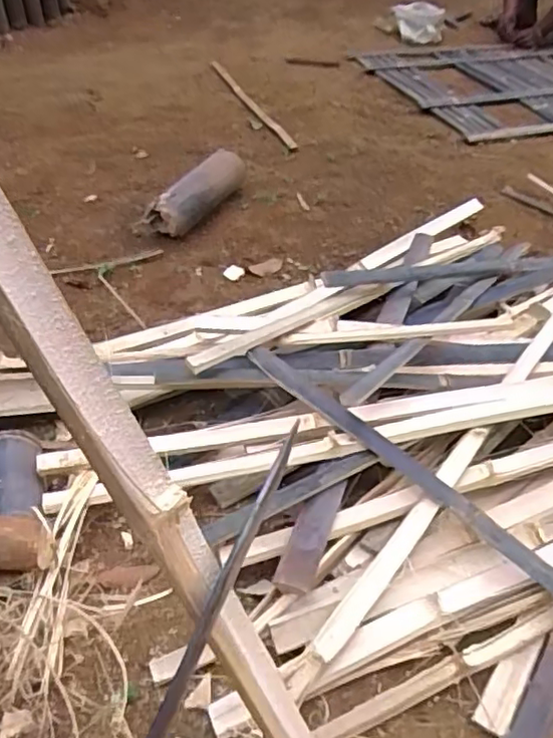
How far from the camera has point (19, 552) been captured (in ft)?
2.319

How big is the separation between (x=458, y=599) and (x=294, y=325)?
472 mm

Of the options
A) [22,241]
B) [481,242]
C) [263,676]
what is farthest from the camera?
[481,242]

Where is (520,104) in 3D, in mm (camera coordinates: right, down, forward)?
(847, -924, 2180)

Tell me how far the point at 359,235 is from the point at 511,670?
1080 mm

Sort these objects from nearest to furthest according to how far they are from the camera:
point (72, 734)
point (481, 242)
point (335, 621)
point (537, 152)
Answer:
point (72, 734) < point (335, 621) < point (481, 242) < point (537, 152)

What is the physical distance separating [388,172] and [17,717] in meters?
1.602

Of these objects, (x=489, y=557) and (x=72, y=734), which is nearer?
(x=72, y=734)

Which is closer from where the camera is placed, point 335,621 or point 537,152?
point 335,621

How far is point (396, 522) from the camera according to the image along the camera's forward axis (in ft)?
2.779

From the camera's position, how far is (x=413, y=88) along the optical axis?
8.086ft

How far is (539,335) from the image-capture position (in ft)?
3.505

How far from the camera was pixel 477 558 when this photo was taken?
32.53 inches

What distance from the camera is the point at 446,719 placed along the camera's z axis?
2.387 feet

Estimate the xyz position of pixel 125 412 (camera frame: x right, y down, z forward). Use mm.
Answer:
(-82, 23, 332)

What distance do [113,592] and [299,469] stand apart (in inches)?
11.90

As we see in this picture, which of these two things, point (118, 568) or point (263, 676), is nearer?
point (263, 676)

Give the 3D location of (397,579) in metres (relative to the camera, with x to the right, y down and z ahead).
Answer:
(0.150, 0.262, 0.793)

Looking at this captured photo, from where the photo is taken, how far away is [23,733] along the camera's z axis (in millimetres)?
664

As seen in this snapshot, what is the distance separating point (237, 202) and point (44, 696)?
1.182 meters

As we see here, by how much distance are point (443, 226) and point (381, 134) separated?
0.766 metres

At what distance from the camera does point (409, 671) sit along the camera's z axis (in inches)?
29.56

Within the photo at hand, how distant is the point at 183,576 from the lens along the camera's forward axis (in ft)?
1.231
